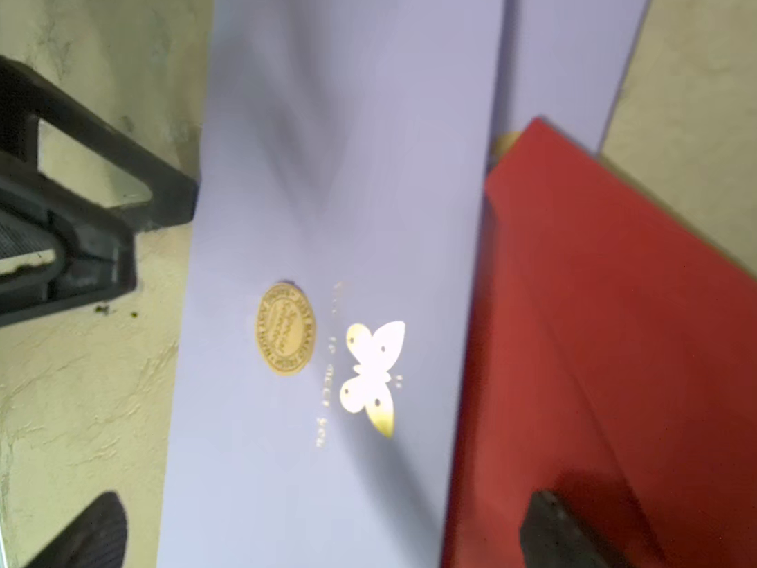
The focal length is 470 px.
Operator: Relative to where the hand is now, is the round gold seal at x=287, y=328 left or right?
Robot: left
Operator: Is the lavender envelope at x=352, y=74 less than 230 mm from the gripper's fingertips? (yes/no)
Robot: yes
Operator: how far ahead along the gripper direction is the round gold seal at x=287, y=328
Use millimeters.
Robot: 57 mm
